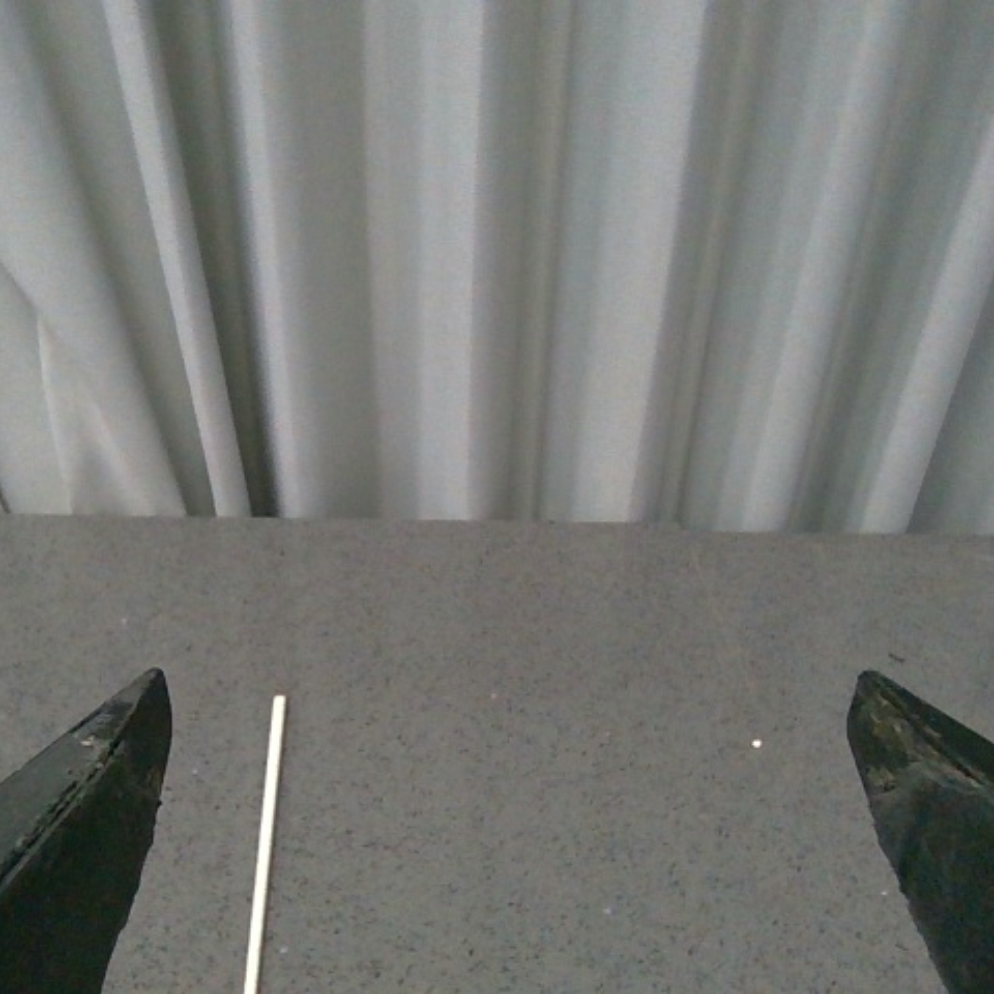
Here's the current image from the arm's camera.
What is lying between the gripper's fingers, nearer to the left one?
It is a thin, straight white stick.
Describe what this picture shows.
An open gripper with two dark, worn fingers is over a speckled grey surface with a thin white stick on it, and a pale grey curtain hangs behind.
Does reaching the stick at <264, 839> mean moving the hand left or right? Return JSON.
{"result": "left"}
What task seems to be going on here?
The gripper is open and holding nothing, so the task isn't clear, but it may be about to pick up the white stick.
